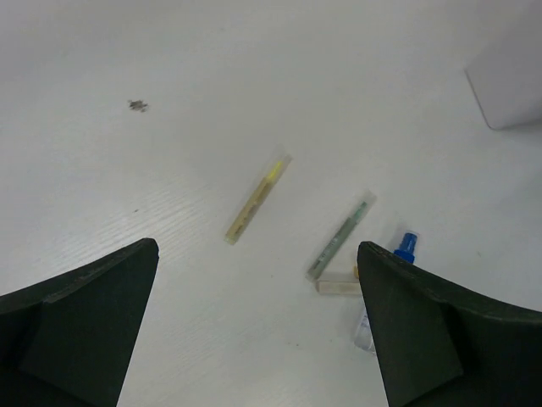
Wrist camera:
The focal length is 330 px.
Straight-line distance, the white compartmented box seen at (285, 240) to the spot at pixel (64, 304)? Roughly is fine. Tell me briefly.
No white compartmented box in view, so I can't say.
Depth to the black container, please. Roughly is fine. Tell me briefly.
I don't see the black container anywhere in the frame.
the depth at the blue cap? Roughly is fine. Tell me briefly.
Roughly 0.34 m.
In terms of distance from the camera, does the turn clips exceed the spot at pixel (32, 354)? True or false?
I don't see the turn clips anywhere in the frame.
